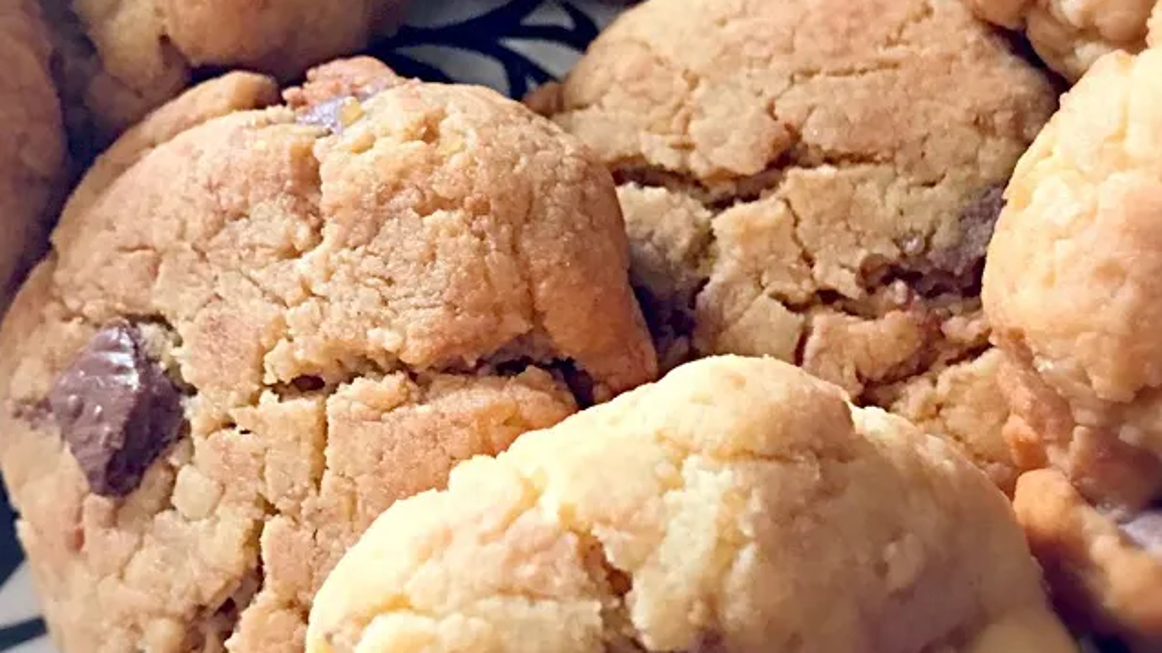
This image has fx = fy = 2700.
1. Compute the depth of the cookie located at (287, 371) in camera coordinates. Measure in cm.
22.9 centimetres
